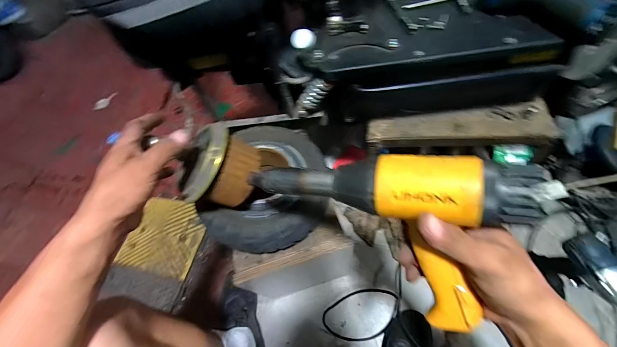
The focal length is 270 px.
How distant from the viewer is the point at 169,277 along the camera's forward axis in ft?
2.777

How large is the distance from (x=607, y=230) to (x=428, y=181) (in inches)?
36.85

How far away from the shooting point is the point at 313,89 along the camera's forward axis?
0.508m

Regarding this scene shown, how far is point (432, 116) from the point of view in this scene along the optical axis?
56.6cm

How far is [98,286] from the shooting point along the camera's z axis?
287 mm

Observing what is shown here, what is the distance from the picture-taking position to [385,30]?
0.467 meters

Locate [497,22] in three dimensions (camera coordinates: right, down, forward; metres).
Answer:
(0.307, -0.245, 0.435)

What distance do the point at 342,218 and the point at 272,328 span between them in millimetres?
371

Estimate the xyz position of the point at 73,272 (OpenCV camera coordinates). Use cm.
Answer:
(-22.8, 9.6, 25.9)

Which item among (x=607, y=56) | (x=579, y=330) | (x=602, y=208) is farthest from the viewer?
(x=602, y=208)

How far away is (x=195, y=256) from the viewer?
34.46 inches

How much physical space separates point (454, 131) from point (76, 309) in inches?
24.81

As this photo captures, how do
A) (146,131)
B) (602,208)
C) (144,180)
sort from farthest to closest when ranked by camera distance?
1. (602,208)
2. (146,131)
3. (144,180)

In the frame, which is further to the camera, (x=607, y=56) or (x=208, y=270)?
(x=208, y=270)

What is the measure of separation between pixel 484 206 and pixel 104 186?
35.9 cm

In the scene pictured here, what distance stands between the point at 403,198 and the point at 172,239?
0.883m

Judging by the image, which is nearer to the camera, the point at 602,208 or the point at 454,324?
the point at 454,324

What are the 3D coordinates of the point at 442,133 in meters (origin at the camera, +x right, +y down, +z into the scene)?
(0.271, -0.081, 0.541)

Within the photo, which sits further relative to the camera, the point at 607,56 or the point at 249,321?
the point at 249,321

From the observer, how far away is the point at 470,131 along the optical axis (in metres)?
0.534

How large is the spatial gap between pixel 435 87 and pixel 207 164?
21.24 inches

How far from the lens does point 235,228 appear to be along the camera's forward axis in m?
0.425

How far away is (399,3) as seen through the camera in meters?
0.492
